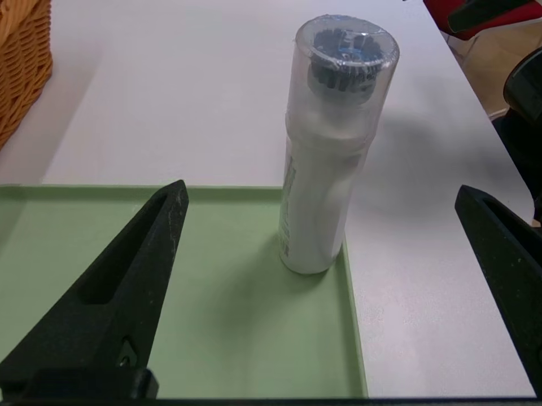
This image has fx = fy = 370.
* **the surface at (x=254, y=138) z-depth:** 31.7 cm
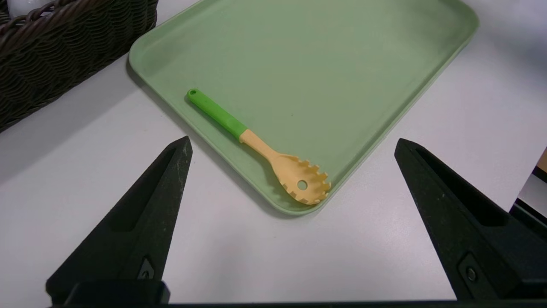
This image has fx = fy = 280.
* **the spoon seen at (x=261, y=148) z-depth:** 26.5 cm
